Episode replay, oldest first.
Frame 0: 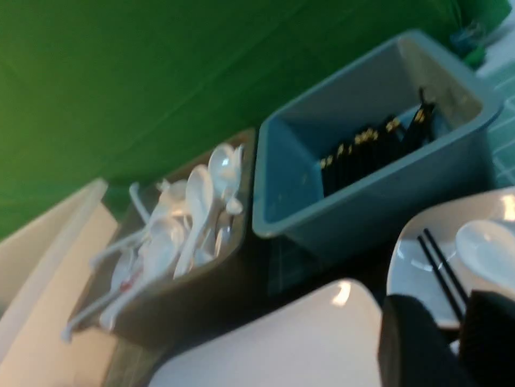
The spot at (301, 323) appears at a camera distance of 40 centimetres.
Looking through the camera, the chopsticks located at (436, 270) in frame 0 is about 35 centimetres away.
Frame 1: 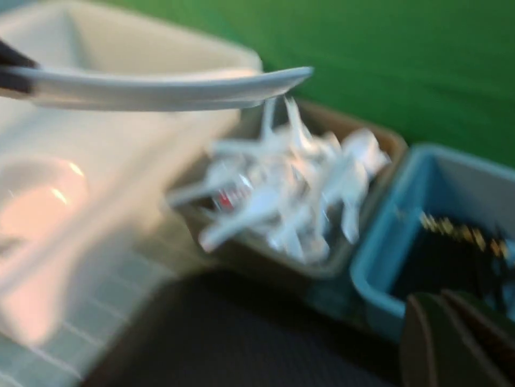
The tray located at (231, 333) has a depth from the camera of 54 centimetres.
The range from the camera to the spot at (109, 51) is 86 centimetres.
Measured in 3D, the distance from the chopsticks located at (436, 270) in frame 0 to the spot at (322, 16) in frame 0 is 39 centimetres.
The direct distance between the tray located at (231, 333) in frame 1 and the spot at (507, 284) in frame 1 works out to 35 centimetres.
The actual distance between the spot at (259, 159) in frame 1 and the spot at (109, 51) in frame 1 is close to 39 centimetres.
